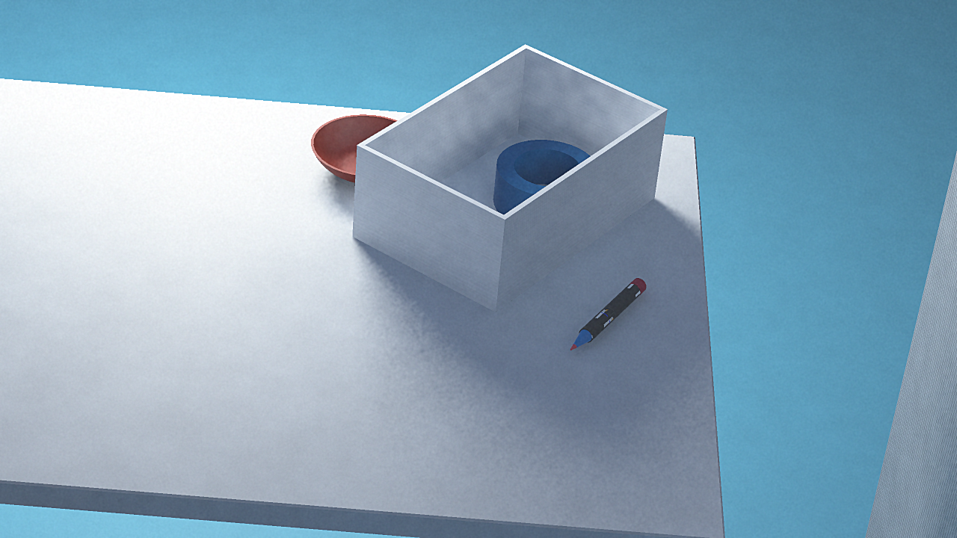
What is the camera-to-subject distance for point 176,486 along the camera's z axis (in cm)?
214.1

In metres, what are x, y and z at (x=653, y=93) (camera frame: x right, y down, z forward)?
(0.314, -0.314, 4.053)

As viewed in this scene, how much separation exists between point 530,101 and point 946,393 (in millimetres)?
600

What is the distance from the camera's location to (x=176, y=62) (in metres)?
4.018

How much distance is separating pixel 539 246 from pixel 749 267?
1277 mm

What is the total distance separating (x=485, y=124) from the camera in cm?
261.5

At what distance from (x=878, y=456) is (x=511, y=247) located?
110.2 cm

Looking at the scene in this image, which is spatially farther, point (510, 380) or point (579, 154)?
point (579, 154)

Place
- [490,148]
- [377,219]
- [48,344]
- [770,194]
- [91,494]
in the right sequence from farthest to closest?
[770,194], [490,148], [377,219], [48,344], [91,494]

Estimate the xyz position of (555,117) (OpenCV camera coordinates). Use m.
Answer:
(0.090, -0.176, 2.635)

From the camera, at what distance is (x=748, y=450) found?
10.725 feet

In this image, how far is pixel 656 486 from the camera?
86.35 inches

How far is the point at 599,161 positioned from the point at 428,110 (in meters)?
0.202

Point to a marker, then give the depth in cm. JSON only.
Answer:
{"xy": [610, 312], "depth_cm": 239.0}

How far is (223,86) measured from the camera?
13.007ft

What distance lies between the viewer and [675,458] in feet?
7.315

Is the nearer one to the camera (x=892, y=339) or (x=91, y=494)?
(x=91, y=494)

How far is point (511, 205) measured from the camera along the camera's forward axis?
8.274 feet
